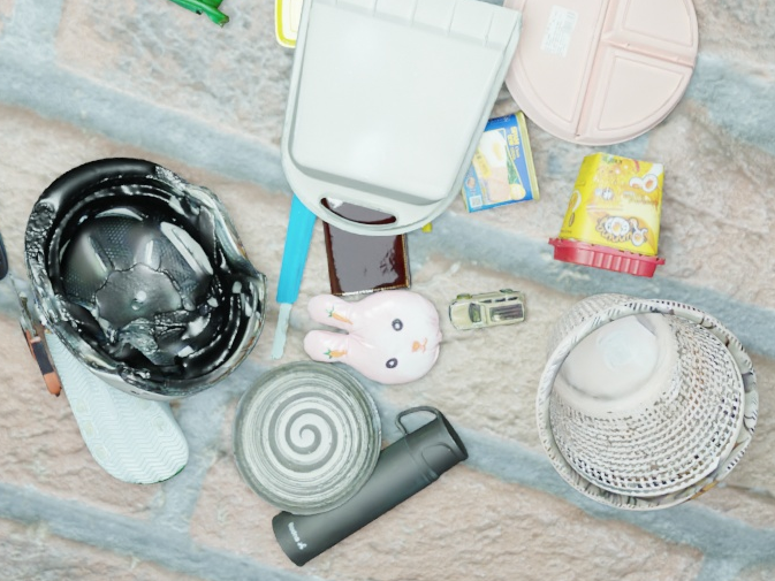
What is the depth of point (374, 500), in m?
1.231
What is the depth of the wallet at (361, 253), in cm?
121.9
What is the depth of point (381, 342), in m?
1.196
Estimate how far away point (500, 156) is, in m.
1.151
